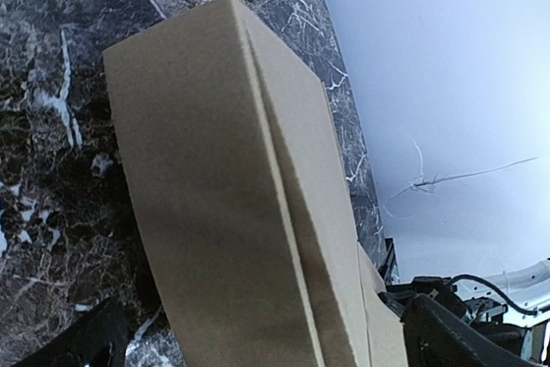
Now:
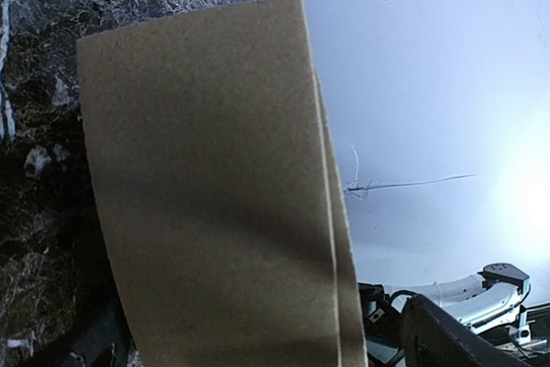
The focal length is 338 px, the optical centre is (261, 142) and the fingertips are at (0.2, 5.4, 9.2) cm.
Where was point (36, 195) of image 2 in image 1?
[102, 190]
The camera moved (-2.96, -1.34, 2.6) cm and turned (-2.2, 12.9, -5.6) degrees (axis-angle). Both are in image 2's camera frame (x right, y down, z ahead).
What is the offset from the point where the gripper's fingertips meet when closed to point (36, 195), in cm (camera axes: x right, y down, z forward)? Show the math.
Same point in image 1: (102, 190)
Lens distortion: too large to triangulate
Estimated depth ~ 12.7 cm
Right of the camera ~ -10.0 cm
Down from the camera ~ 2.4 cm
From the fingertips = (right, down, depth) - fingertips = (-10.0, 2.4, 12.7) - (0.2, 5.4, 9.2) = (-10.2, -3.0, 3.5) cm
Between the fingers? no
